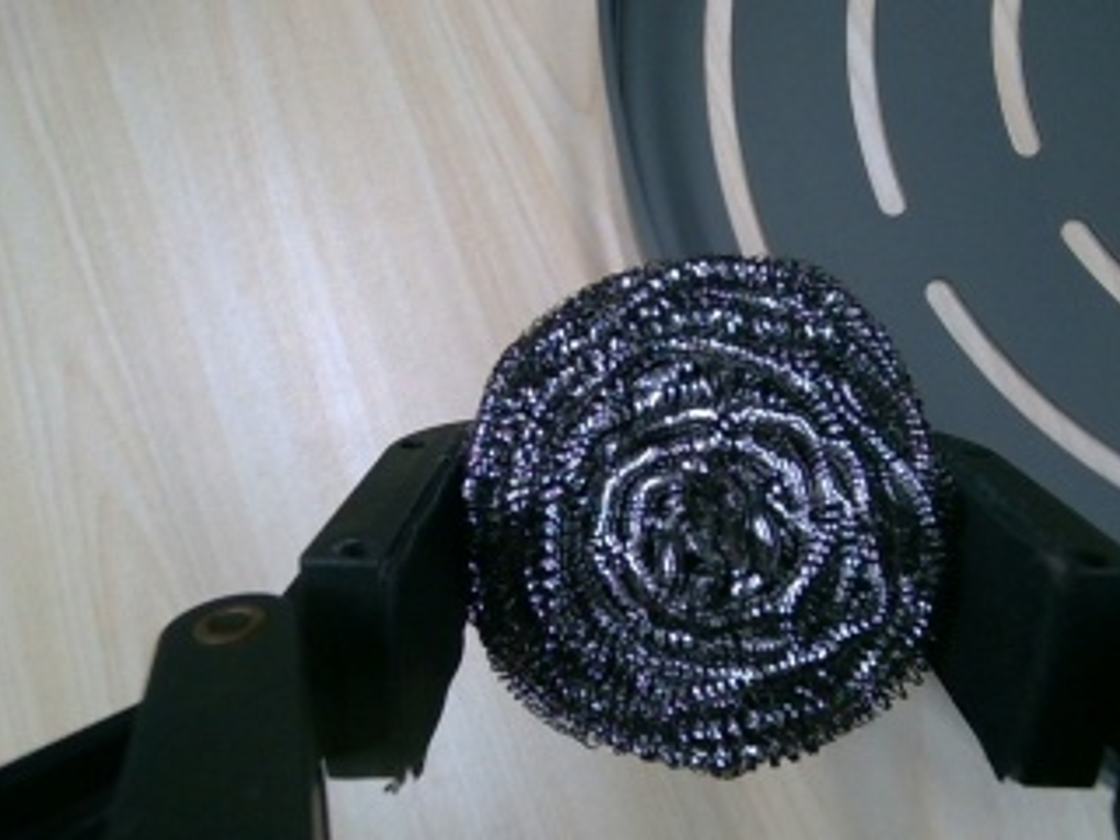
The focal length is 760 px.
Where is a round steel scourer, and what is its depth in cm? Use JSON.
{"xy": [705, 474], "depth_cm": 6.9}
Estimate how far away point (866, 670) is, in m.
0.069
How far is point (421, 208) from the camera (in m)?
0.218
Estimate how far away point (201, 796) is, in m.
0.045
